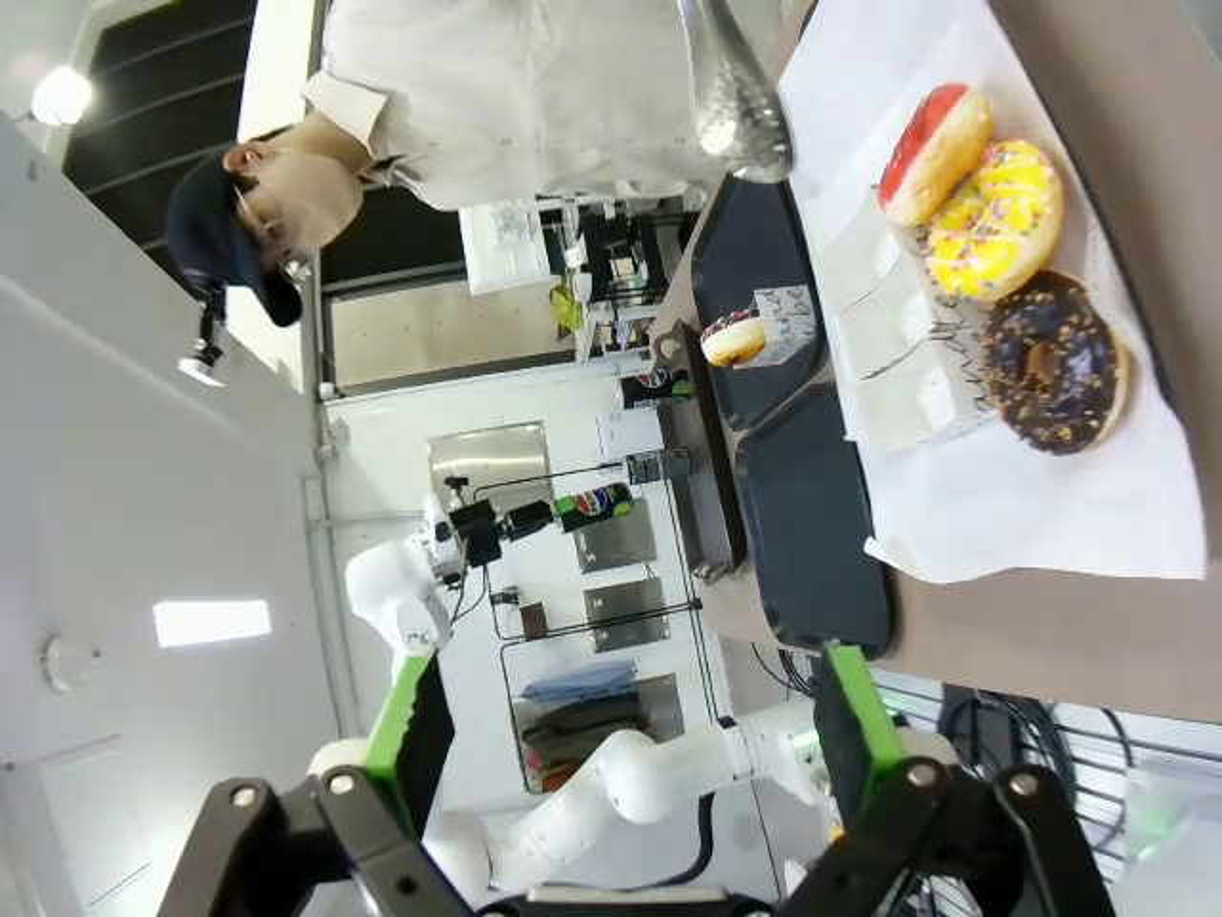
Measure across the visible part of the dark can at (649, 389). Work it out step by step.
Actual size ≈ 11.0 cm
Edge pixels: (620, 394), (690, 383)
Size in pixels = √((690 - 620)² + (394 - 383)²) = 71 px
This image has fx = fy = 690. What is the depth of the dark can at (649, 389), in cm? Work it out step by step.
Depth = focal length × actual size / size in pixels = 690 × 11.0 / 71 = 106.9 cm
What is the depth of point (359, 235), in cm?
377.4
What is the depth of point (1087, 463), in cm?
29.7
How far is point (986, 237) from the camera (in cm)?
28.6
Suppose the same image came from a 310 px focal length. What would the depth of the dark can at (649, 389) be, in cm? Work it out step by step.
Depth = focal length × actual size / size in pixels = 310 × 11.0 / 71 = 48.0 cm
